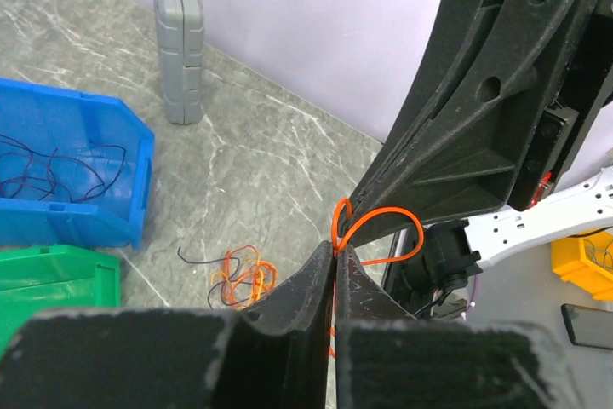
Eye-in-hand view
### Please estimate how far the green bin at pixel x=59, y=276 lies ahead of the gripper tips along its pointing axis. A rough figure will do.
10 cm.

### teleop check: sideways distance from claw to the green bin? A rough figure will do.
31 cm left.

